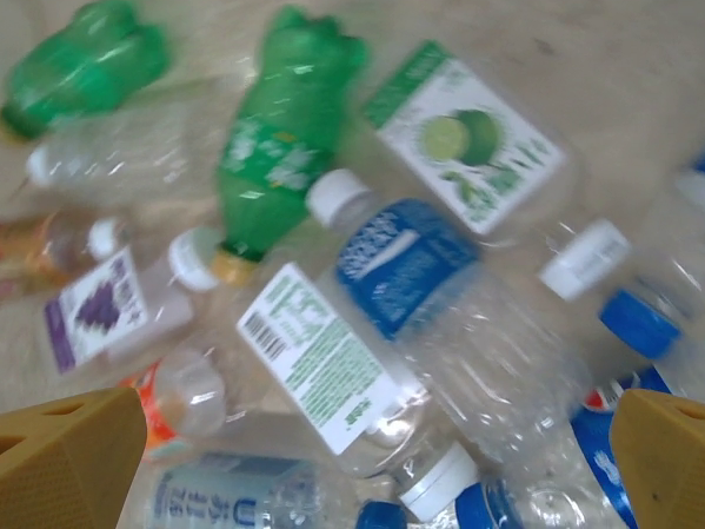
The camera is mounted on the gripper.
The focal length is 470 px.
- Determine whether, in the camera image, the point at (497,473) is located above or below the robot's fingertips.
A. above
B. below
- B. below
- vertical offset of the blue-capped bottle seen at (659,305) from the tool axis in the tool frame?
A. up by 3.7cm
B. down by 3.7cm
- B. down by 3.7cm
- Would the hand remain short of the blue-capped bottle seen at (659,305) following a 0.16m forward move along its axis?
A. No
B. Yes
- A. No
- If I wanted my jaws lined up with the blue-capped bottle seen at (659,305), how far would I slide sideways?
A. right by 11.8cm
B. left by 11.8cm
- A. right by 11.8cm
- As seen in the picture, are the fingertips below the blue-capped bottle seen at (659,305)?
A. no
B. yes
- B. yes
